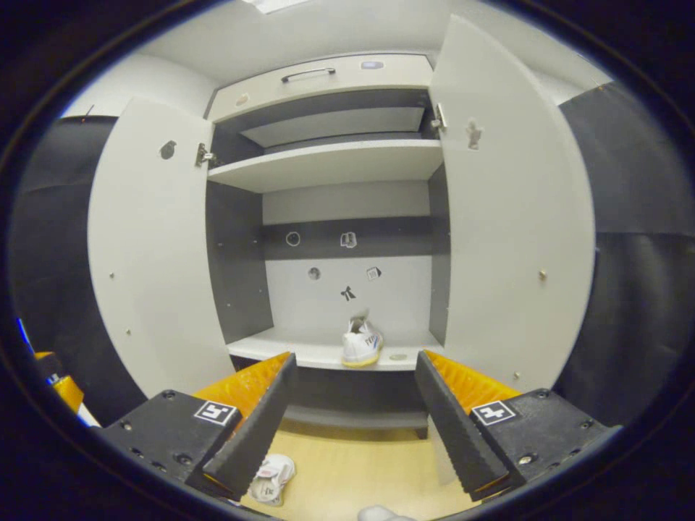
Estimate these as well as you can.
i need the depth for the spot at 489,162
In centimeters, please.
18.2
What's the as-the-crow-flies distance from the spot at 489,162 to the spot at 316,143, in centimeters?
58.1
Looking at this photo, what's the depth of the spot at 405,433, in centimeters?
43.7
Say which is nearer to the lens: the spot at 237,328 or the spot at 319,135.
spot at 237,328
Quick sanity check: the spot at 205,153 more than 20 centimeters out from the camera?
yes
